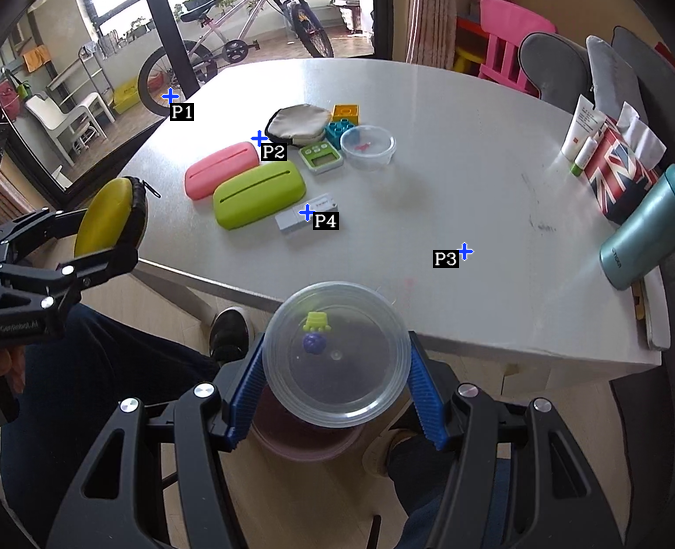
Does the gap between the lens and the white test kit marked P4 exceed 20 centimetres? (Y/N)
Y
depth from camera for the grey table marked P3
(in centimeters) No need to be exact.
The depth is 22 centimetres.
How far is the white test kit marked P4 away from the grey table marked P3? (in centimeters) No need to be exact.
Estimated: 15 centimetres.
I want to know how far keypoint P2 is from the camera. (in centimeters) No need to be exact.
Somewhere near 32 centimetres.
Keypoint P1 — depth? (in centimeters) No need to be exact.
Roughly 112 centimetres from the viewpoint.
